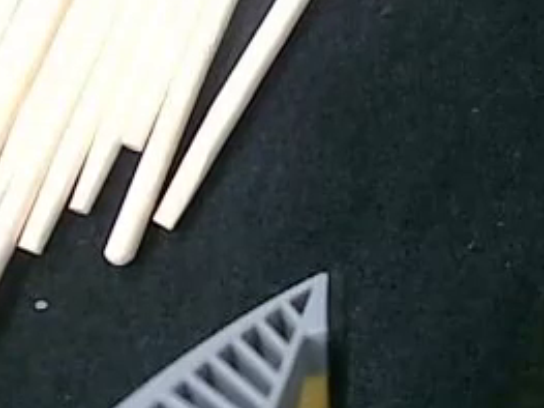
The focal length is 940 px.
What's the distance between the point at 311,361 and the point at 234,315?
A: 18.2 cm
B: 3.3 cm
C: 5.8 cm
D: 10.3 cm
C: 5.8 cm
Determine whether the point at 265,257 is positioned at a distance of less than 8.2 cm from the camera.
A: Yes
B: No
B: No
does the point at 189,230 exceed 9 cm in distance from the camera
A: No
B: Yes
B: Yes
